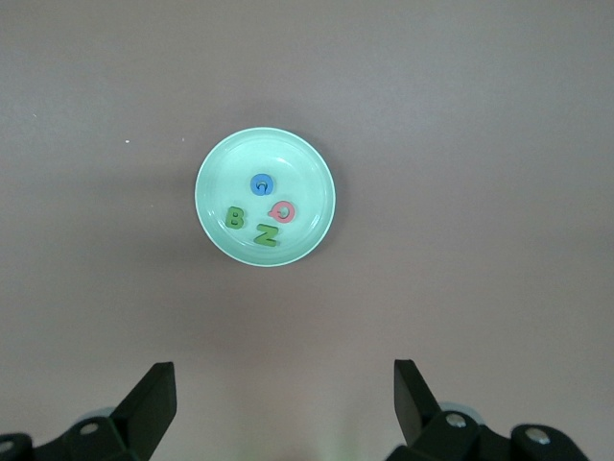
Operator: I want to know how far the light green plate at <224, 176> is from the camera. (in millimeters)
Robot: The depth is 538 mm.
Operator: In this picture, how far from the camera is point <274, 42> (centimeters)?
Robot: I'd estimate 49.7 cm.
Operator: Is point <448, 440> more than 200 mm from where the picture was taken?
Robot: No
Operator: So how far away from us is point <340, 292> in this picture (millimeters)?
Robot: That's 583 mm.
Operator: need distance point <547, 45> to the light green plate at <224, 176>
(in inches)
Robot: Around 18.7 in, point to point.
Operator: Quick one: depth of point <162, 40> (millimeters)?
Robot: The depth is 499 mm.
